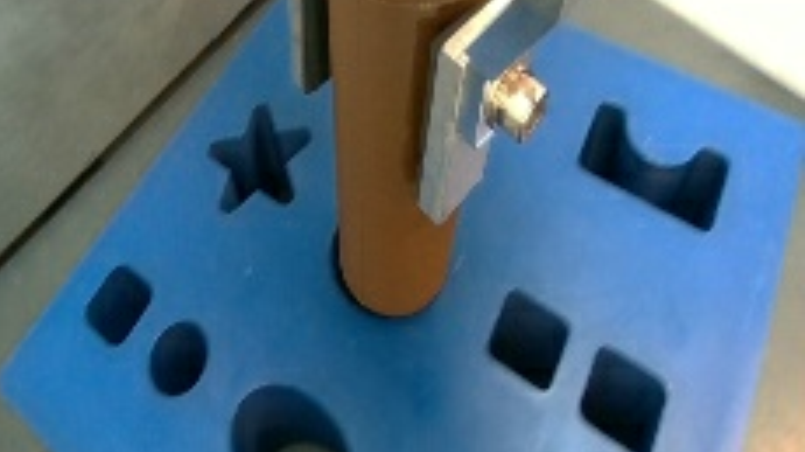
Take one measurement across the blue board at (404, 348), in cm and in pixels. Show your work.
Actual span ≈ 24.3 cm
Edge pixels: (72, 279), (744, 420)
Span in pixels = √((744 - 72)² + (420 - 279)²) = 687 px
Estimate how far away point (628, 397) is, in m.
0.194
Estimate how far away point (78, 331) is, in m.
0.211
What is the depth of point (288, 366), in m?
0.195
